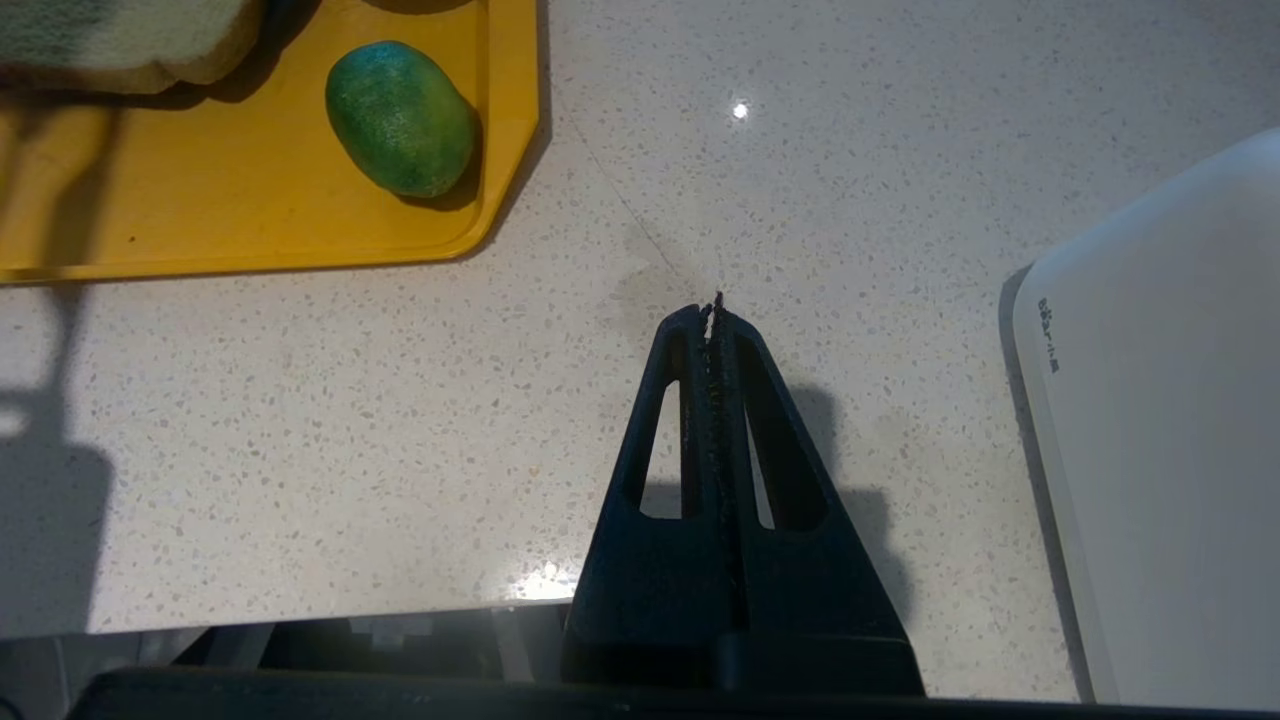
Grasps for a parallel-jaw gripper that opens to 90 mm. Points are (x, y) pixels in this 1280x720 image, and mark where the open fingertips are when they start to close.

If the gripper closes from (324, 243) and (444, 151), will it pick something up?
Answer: No

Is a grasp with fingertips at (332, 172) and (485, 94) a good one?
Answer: Yes

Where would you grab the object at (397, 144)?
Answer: [[330, 169], [485, 95]]

